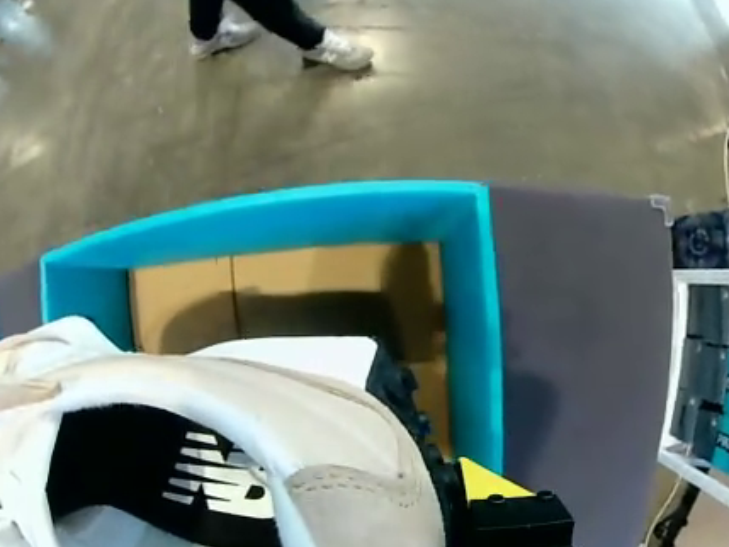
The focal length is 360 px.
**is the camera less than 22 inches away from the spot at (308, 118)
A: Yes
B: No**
B

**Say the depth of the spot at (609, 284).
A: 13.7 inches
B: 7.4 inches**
A

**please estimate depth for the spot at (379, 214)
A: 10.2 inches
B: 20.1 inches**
A

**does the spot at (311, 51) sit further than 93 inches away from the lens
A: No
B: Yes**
A

